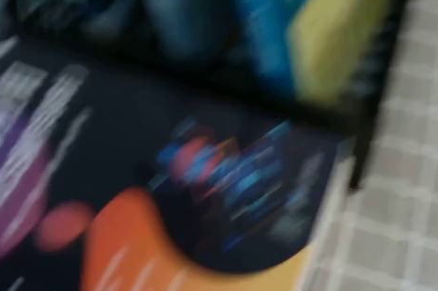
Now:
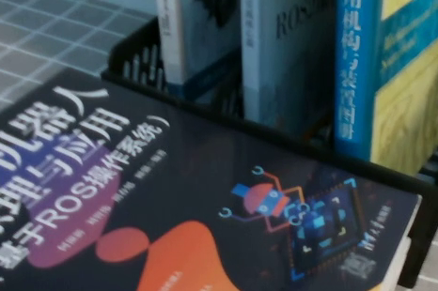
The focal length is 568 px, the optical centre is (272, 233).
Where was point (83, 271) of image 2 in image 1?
[32, 257]
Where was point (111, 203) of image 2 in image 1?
[46, 177]
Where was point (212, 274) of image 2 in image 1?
[154, 247]
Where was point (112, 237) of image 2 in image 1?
[54, 216]
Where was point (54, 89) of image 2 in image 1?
out of view
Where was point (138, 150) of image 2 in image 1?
[63, 108]
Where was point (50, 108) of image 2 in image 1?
out of view
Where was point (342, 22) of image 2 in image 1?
out of view
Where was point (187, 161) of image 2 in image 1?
[115, 118]
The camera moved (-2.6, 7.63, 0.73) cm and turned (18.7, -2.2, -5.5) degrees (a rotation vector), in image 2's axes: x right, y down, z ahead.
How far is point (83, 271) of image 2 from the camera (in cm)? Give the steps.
Same point in image 1: (32, 257)
Lens distortion: small
With the camera's turn undone = (32, 257) rotated by (-18.7, 2.2, 5.5) degrees = (33, 426)
Disparity in y = 426 - 271 = 155 px
Pixels from centre = 426 - 233 = 193 px
Depth = (focal length × move down - pixels from centre × move ahead) / disparity = (568 × 7.63 - 193 × 0.73) / 155 = (4333.84 - 140.89) / 155 = 4192.95 / 155 = 27.1 cm
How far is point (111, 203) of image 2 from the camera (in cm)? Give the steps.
Same point in image 1: (46, 177)
Lens distortion: small
With the camera's turn undone = (46, 177) rotated by (-18.7, 2.2, 5.5) degrees = (65, 343)
Disparity in y = 343 - 203 = 140 px
Pixels from centre = 343 - 233 = 110 px
Depth = (focal length × move down - pixels from centre × move ahead) / disparity = (568 × 7.63 - 110 × 0.73) / 140 = (4333.84 - 80.3) / 140 = 4253.54 / 140 = 30.4 cm
